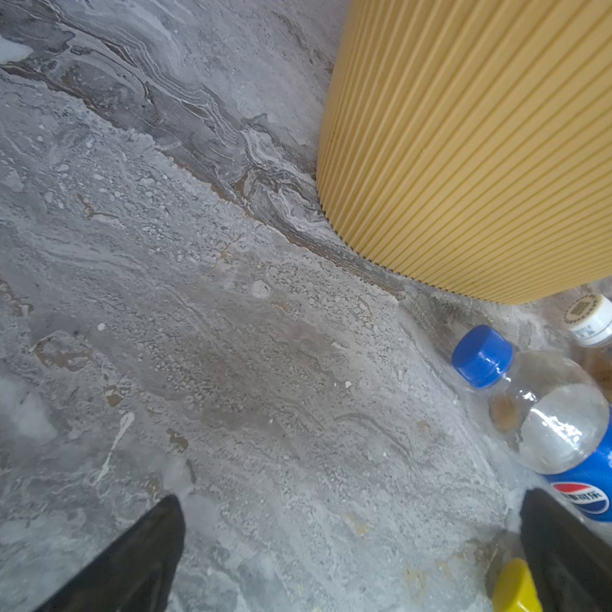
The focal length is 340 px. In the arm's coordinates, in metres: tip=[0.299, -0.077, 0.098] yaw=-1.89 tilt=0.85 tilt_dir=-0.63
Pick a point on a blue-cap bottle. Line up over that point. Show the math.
Blue-cap bottle: at (577, 434)
Where the gripper would land: (291, 482)
Error right in the picture ≈ 0.133 m
Error up in the picture ≈ 0.020 m
Picture right, in the arm's axes = (cos(yaw), sin(yaw)) = (cos(-1.89), sin(-1.89)) = (-0.314, -0.949)
Picture up, in the arm's axes = (-sin(yaw), cos(yaw)) = (0.949, -0.314)
Move = error right × picture right + error up × picture up = 0.133 × (-0.314, -0.949) + 0.020 × (0.949, -0.314) = (-0.023, -0.132) m
Target = tip + move = (0.299, -0.077) + (-0.023, -0.132) = (0.276, -0.209) m
Length of the move = √((-0.023)² + (-0.132)²) = 0.134 m
Lined up before the move (within 0.02 m)? 0.134 ≥ 0.02, so no
